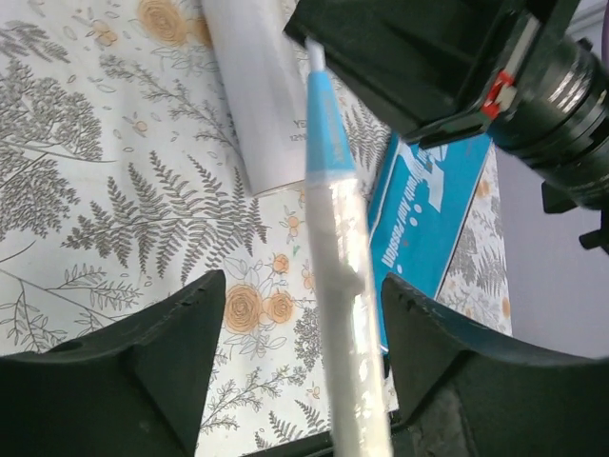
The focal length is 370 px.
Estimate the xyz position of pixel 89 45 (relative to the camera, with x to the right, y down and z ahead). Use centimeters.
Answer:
(-14.7, -12.7, 25.0)

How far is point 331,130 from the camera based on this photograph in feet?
0.507

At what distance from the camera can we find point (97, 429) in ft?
0.205

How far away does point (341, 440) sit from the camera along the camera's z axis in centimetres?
16.7

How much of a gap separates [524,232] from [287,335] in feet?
2.208

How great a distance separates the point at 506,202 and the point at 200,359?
2.822ft

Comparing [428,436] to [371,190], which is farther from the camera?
[371,190]

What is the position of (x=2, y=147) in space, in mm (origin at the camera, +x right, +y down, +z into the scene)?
(-174, -49, 210)

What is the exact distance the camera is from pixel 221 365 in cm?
28.6

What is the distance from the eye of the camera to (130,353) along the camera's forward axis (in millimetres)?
70

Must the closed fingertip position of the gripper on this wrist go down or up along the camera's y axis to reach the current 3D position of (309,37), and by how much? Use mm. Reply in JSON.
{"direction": "up", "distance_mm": 102}

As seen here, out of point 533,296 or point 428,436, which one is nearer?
point 428,436

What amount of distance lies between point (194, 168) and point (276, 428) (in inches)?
8.93

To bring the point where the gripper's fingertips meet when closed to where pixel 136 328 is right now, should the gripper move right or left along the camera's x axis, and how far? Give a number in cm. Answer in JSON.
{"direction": "left", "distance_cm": 3.7}

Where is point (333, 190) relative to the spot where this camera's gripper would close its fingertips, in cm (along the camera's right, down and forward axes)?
(1.3, -3.6, 0.5)

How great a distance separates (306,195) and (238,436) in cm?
22.2

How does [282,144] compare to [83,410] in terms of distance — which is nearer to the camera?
[83,410]

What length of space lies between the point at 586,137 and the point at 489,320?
54.9 centimetres

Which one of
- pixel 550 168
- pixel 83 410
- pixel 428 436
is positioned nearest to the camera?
pixel 83 410

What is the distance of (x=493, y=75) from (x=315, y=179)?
0.274 ft

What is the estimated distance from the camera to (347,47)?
0.157 meters

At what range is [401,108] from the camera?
0.176m

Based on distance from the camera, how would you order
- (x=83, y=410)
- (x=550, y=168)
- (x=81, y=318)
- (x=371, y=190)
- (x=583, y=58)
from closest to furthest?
(x=83, y=410), (x=583, y=58), (x=550, y=168), (x=81, y=318), (x=371, y=190)

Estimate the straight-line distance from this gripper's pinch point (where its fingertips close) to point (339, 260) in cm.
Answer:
2.0

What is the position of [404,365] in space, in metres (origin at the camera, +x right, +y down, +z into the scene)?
(0.030, 0.040, 0.112)

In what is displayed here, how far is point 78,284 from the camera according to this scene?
227mm

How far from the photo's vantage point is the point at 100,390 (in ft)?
0.195
